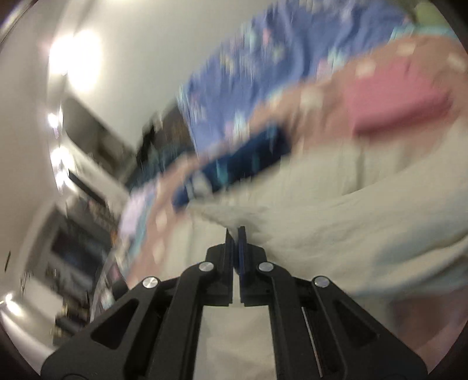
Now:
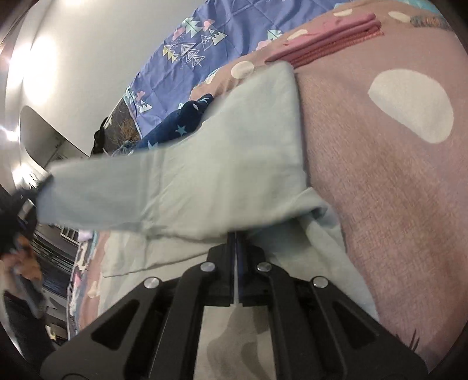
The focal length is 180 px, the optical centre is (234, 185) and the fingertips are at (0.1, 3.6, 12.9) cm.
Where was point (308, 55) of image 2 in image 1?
[391, 126]
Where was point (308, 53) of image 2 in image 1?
[392, 126]
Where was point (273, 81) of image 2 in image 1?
[363, 157]
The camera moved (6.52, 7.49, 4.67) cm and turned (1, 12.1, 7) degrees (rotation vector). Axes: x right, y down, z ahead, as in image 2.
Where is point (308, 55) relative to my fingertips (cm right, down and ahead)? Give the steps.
Match in image 1: (391, 126)
Lens distortion: too large to triangulate
Depth: about 15.9 cm
Right of the camera: about 8.8 cm
Down from the camera: about -15.6 cm
From the fingertips = (right, down, depth) - fingertips = (8.8, -15.6, 15.9) - (0.1, 3.6, 12.9) = (8.7, -19.2, 3.0) cm
Between the fingers? no
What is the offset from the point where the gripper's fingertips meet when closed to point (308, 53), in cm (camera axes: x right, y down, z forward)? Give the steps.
Match in image 1: (392, 126)
Lens distortion: too large to triangulate
Depth: about 15.8 cm
Right of the camera: about 8.8 cm
Down from the camera: about -15.9 cm
From the fingertips = (right, down, depth) - fingertips = (8.8, -15.9, 15.8) - (0.1, 3.6, 12.9) = (8.7, -19.5, 2.9) cm
Between the fingers? no
